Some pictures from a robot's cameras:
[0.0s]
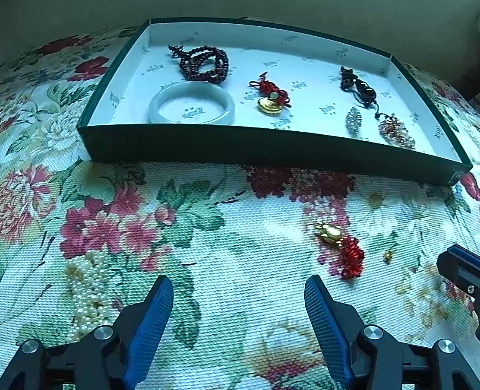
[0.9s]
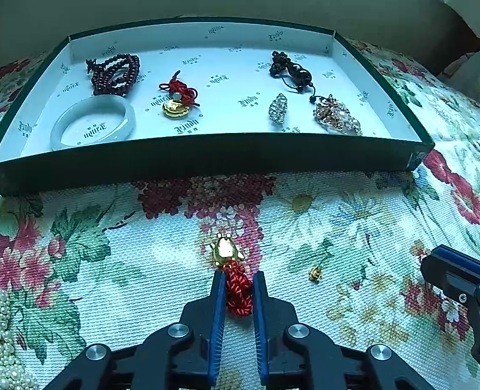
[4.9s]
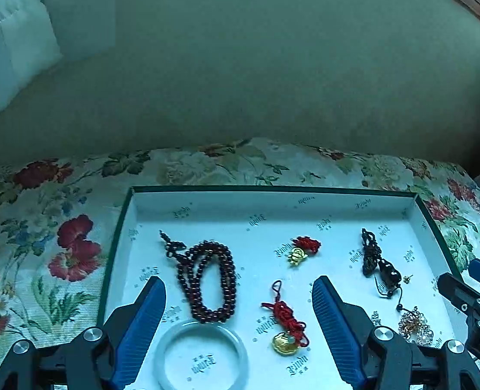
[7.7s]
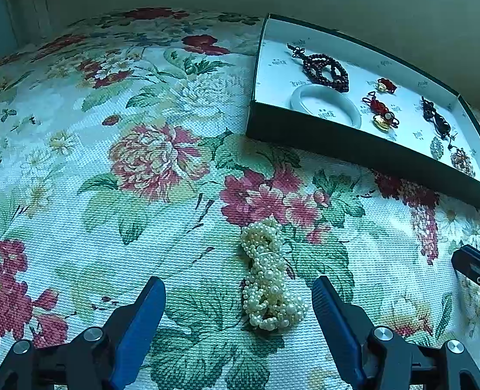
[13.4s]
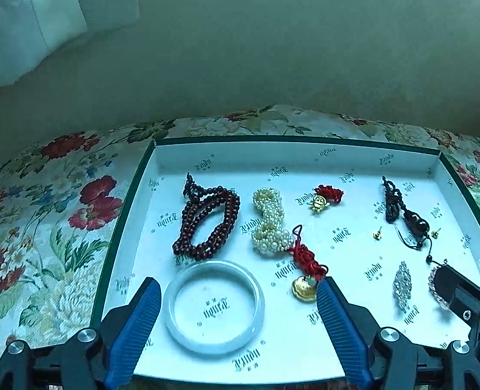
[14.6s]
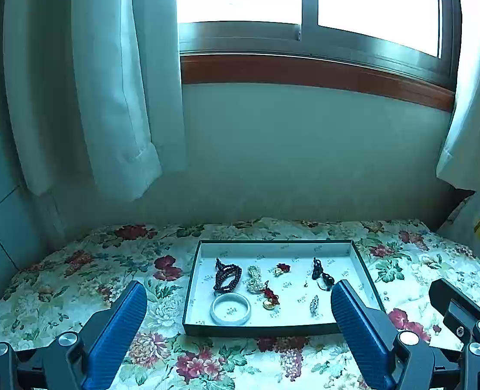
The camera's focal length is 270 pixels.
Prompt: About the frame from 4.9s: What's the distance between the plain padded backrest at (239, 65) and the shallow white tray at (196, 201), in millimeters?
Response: 231

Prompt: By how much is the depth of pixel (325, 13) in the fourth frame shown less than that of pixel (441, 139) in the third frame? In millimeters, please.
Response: 78

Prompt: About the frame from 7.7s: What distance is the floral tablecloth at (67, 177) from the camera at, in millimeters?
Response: 160

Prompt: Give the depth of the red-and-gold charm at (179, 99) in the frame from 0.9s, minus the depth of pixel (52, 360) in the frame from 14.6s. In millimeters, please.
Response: 132

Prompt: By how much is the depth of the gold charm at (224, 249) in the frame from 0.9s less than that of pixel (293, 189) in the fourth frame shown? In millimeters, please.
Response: 49

